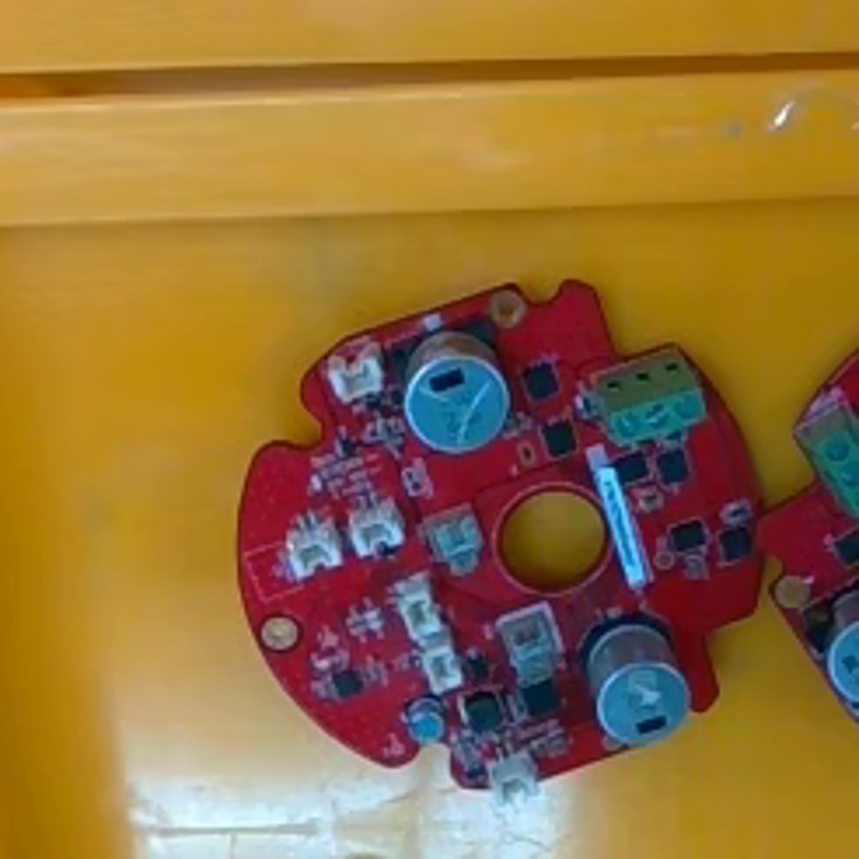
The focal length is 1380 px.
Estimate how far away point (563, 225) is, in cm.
22.8
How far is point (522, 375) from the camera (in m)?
0.230
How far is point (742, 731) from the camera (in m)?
0.265
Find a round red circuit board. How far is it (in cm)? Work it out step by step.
Location: (382, 584)
Edges: (261, 640), (740, 437)
Span in pixels = sqrt((740 - 261)^2 + (640 - 437)^2) = 520 px
Real span ≈ 9.1 cm
Distance from the camera = focal length * real span / span in pixels = 1380 * 9.1 / 520 = 24.1 cm
